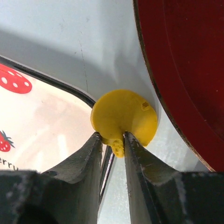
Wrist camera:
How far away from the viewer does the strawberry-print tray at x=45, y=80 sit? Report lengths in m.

0.164 m

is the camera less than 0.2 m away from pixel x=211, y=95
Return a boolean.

true

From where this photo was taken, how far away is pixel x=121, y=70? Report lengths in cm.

15.2 cm

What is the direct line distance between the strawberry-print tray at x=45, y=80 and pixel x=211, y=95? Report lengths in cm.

12.5 cm

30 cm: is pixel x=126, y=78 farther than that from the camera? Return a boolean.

false

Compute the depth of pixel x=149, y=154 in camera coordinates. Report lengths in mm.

98 mm

